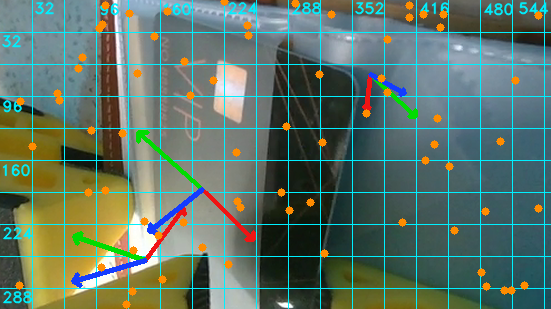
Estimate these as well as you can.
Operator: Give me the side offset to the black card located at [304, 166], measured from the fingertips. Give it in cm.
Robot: 0.9 cm to the right
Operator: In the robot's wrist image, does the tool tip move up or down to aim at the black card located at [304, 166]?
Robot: Up
